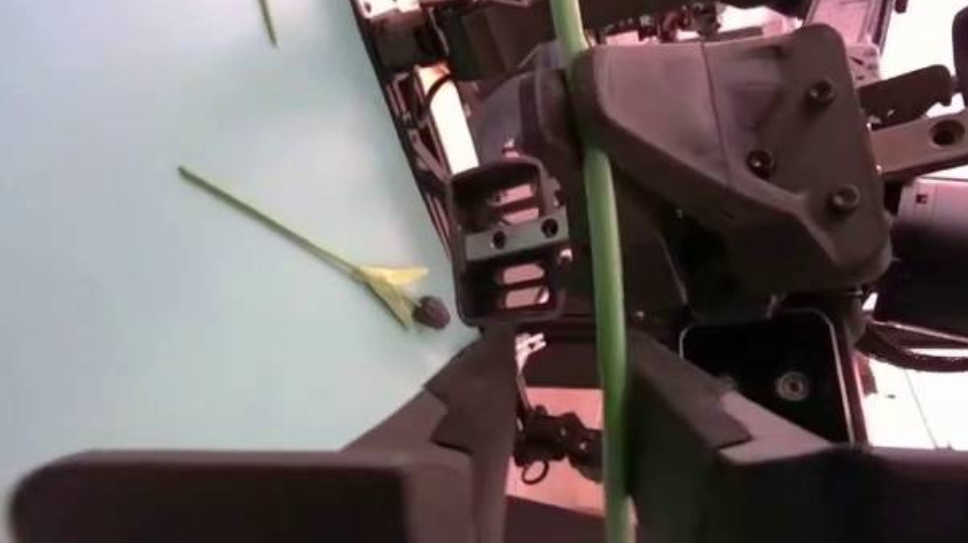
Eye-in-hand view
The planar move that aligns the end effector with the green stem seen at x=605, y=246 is 5 millimeters right and 27 millimeters up.
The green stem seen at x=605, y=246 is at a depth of 89 millimeters.
